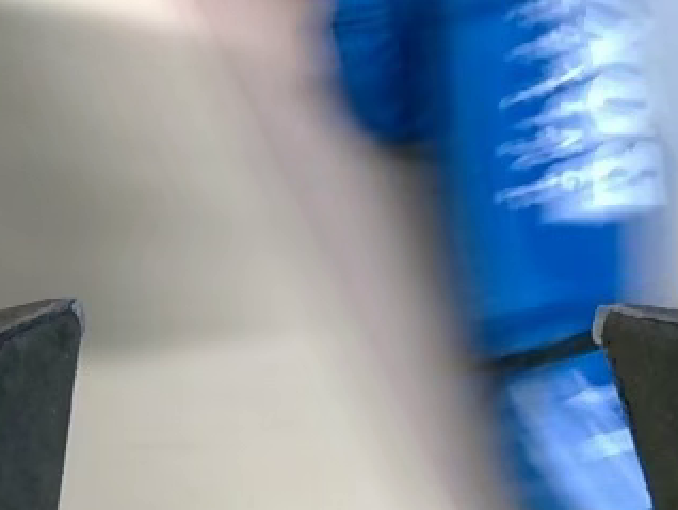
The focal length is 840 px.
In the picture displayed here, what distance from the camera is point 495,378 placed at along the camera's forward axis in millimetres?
273

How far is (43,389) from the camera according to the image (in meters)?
0.085

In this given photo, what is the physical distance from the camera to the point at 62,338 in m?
0.094

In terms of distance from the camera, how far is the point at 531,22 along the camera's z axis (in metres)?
0.295

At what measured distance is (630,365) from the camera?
0.099m
